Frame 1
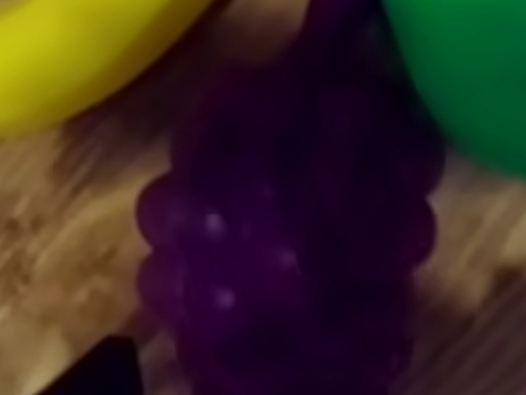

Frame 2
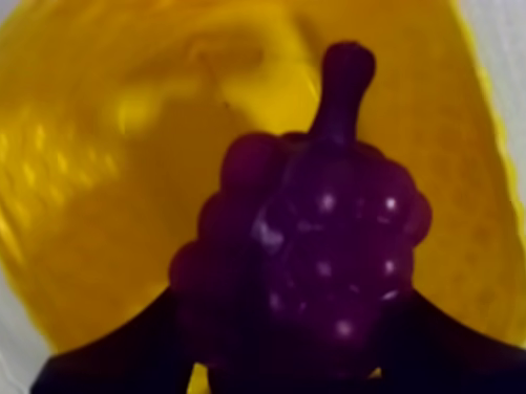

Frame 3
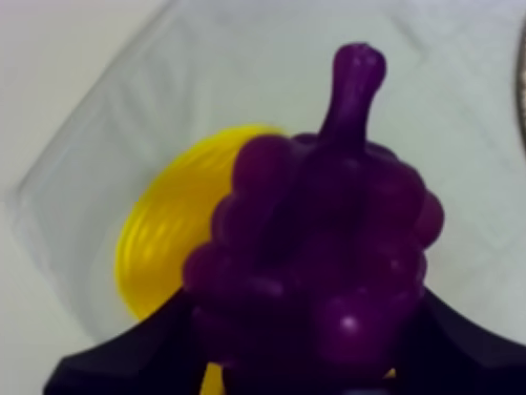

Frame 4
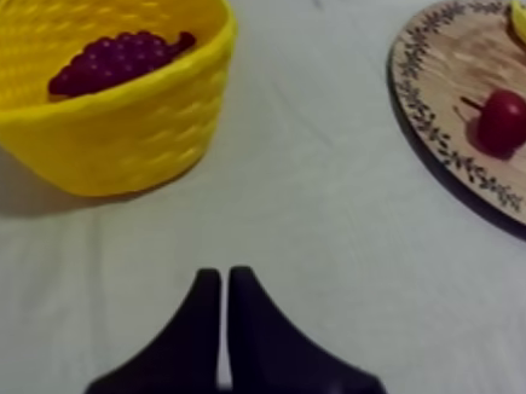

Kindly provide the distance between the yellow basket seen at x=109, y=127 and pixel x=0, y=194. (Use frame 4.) 0.163 meters
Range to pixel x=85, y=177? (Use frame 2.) 0.206 meters
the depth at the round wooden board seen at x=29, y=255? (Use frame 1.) 0.229 meters
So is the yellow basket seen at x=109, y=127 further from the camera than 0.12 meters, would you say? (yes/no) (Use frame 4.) Yes
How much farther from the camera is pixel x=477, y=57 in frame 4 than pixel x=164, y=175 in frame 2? 0.189 meters
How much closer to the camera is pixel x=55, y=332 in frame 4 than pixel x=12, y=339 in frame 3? 0.114 meters
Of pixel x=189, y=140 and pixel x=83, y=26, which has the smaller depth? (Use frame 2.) Pixel x=83, y=26
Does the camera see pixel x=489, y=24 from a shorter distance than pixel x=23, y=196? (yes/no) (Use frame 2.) No
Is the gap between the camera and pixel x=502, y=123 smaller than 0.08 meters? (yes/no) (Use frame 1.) No
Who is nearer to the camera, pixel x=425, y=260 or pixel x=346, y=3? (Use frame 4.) Pixel x=425, y=260
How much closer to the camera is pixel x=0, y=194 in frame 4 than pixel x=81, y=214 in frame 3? 0.112 meters
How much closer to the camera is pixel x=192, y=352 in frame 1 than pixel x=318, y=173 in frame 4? 0.196 meters
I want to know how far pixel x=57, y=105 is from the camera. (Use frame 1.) 0.178 meters
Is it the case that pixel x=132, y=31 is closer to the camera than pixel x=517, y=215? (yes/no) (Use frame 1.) Yes
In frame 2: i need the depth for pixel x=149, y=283 0.228 meters
